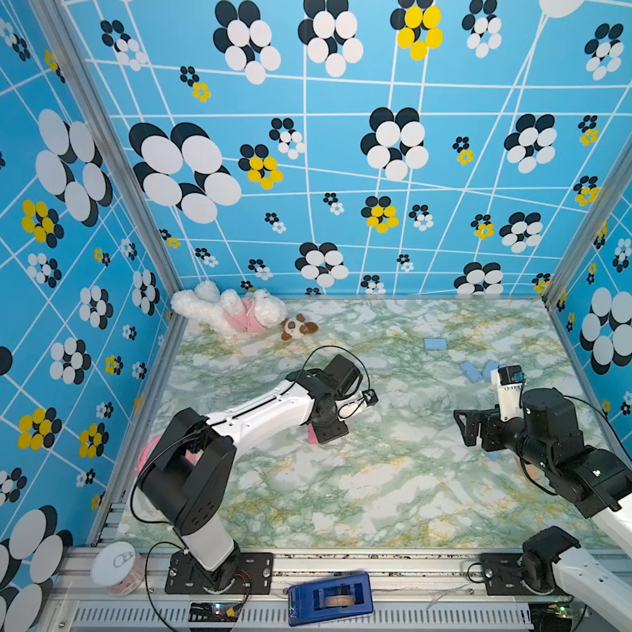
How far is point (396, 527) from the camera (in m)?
0.81
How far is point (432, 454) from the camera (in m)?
0.91
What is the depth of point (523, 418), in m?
0.59
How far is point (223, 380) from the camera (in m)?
1.04
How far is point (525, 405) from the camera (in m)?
0.57
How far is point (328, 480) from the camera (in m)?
0.87
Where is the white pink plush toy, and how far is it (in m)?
(228, 314), 1.036 m
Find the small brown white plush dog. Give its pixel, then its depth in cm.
(296, 327), 111.2 cm
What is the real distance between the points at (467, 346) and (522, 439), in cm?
50.5
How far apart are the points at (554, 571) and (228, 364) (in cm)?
84.6
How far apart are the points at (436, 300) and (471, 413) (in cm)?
60.2
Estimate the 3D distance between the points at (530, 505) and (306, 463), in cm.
49.4
